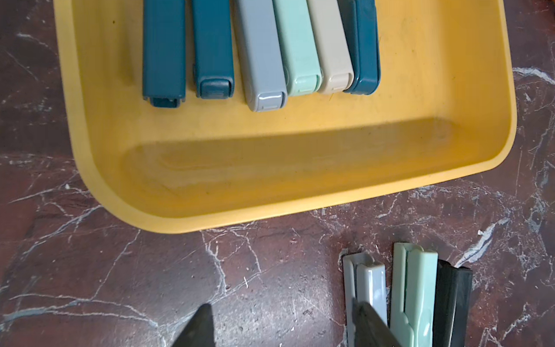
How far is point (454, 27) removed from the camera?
299 millimetres

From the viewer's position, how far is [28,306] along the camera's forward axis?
200mm

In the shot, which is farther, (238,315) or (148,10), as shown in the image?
(238,315)

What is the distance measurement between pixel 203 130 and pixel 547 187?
1.537 ft

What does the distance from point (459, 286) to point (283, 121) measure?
0.744 ft

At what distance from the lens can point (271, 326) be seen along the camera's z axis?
259 millimetres

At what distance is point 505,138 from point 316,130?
0.575 feet

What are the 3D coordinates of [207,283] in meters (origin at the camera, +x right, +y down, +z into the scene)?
(-0.055, 0.080, 0.240)

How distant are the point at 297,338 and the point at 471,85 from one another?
289mm

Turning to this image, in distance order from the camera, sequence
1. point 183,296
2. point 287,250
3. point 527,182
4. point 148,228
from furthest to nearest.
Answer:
point 527,182, point 287,250, point 183,296, point 148,228

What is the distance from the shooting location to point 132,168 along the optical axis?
209 millimetres

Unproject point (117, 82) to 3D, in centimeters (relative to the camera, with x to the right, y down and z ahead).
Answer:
(-11.5, -6.2, 20.8)

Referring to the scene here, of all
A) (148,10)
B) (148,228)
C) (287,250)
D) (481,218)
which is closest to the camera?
(148,228)

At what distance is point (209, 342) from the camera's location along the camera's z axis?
0.295ft

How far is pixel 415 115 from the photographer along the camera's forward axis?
1.024ft

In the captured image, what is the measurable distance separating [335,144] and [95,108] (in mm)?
193

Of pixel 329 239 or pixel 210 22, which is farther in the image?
pixel 329 239

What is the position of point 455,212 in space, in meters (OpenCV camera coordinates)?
(0.206, 0.041, 0.337)

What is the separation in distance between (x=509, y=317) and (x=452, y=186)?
176 millimetres

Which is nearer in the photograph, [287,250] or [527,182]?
[287,250]

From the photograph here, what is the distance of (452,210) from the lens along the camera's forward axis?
33.5 cm

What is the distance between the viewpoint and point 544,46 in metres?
0.403

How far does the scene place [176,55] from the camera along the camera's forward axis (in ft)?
0.634
